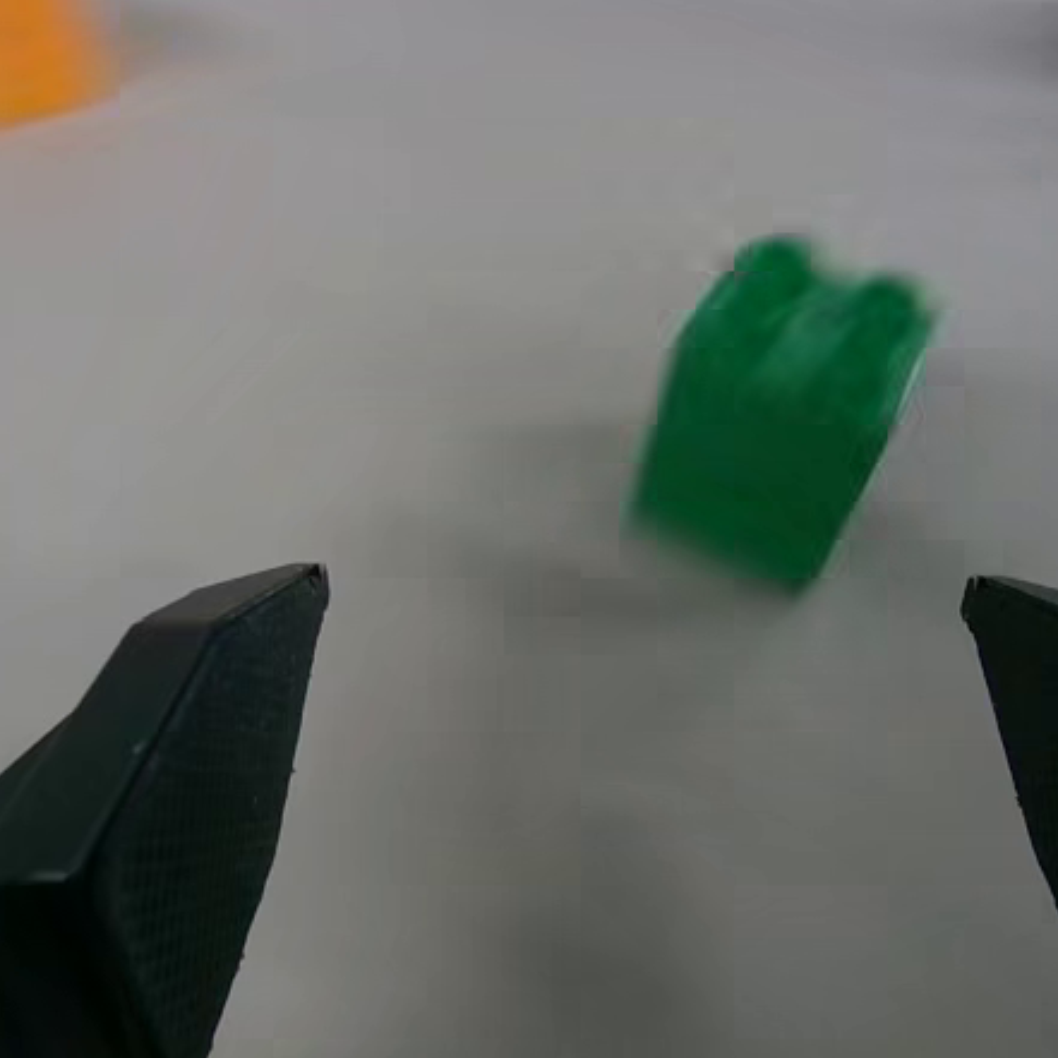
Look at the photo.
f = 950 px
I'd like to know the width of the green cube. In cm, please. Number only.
3.2

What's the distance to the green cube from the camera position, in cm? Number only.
13.0

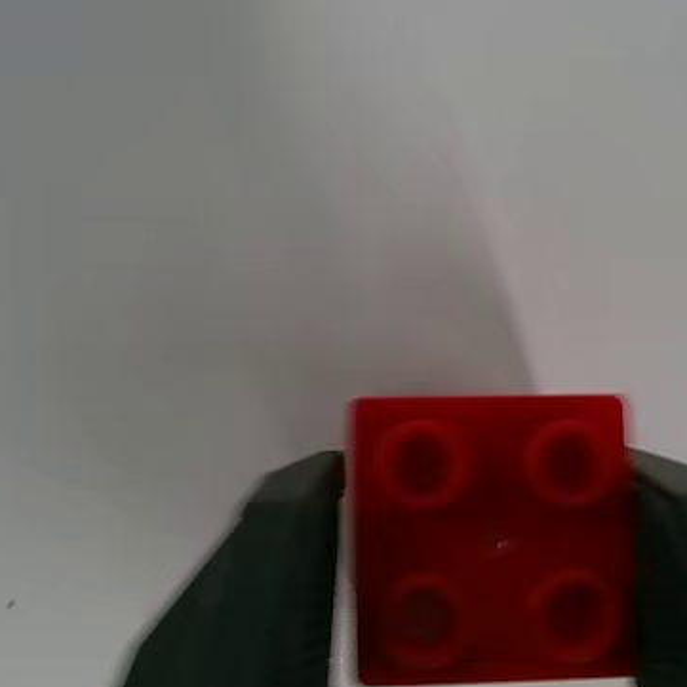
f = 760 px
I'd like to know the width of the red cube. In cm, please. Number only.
3.0

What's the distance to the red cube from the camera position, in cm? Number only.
8.2

